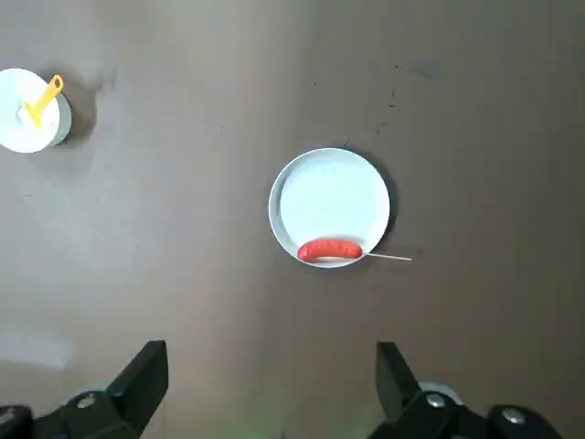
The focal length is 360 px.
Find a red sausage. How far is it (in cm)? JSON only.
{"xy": [312, 251], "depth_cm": 54.1}
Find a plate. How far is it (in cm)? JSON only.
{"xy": [330, 194], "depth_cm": 54.9}
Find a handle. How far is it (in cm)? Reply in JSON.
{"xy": [56, 84], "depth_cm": 51.3}
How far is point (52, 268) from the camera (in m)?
0.602
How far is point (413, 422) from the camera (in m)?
0.085
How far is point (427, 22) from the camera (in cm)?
50.3
